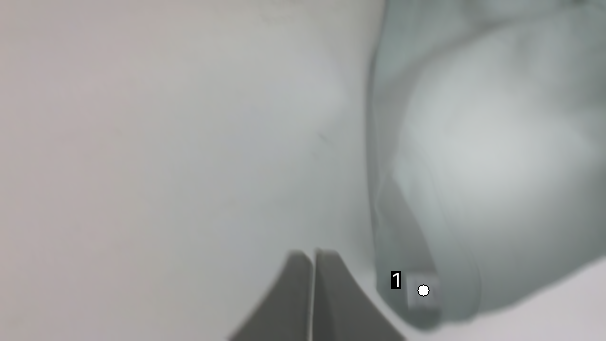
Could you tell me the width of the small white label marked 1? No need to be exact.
About 20 millimetres
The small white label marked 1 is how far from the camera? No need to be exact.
About 261 millimetres
